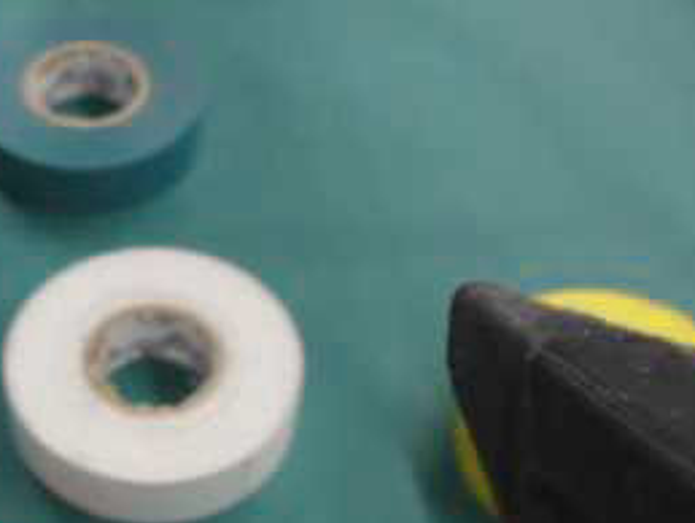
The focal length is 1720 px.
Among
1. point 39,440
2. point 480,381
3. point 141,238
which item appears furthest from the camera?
point 141,238

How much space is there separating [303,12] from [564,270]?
0.131 meters

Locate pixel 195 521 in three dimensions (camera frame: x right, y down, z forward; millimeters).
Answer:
(-38, 65, 428)

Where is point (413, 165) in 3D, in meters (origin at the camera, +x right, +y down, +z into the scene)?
(0.020, -0.029, 0.521)

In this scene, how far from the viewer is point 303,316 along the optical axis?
477 mm

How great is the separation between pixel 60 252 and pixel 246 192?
0.196 ft

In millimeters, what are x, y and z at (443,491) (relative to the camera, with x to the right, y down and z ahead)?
(24, 59, 443)

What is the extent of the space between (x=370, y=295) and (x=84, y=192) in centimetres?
8.7

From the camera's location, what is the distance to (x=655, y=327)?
45.5 cm

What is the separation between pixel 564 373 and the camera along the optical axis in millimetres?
135

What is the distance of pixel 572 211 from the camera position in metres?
0.515

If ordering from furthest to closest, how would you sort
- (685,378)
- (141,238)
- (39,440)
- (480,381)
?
(141,238)
(39,440)
(480,381)
(685,378)

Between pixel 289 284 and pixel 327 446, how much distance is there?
0.056 m

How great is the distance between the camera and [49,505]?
0.426 metres

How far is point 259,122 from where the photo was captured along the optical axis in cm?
52.8

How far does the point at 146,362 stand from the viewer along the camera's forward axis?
0.458 meters

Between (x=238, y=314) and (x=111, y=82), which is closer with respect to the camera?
(x=238, y=314)

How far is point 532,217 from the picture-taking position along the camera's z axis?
1.679 ft

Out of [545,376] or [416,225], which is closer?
[545,376]

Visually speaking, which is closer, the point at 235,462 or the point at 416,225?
the point at 235,462

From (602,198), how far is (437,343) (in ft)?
0.258

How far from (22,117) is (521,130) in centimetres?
15.3

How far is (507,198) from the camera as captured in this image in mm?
516
